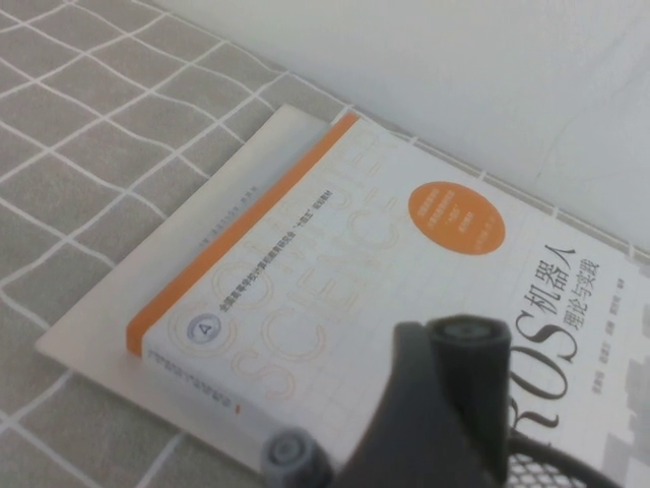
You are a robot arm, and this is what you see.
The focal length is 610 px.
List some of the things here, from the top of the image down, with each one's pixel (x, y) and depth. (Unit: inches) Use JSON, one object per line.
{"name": "white book", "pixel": [288, 316], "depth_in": 9.7}
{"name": "white book", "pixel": [88, 340], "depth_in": 9.5}

